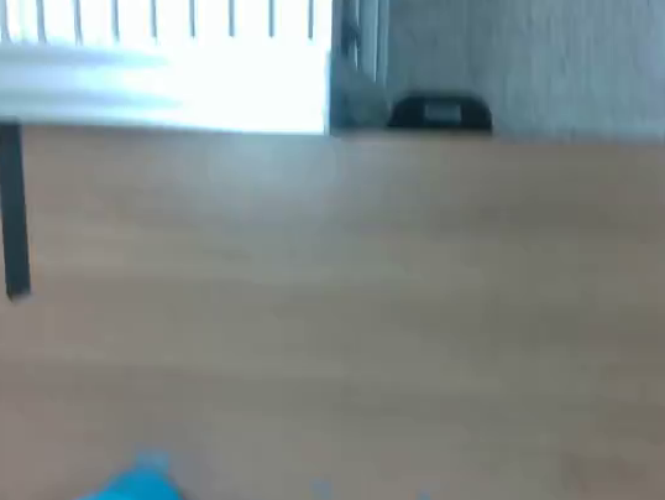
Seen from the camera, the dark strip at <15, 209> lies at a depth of 68.2 centimetres.
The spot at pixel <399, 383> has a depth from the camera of 65.8 centimetres.
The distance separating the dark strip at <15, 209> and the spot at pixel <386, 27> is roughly 71.4 centimetres.
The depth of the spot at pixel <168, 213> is 66.3 centimetres.
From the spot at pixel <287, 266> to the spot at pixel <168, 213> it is 11.4 centimetres.
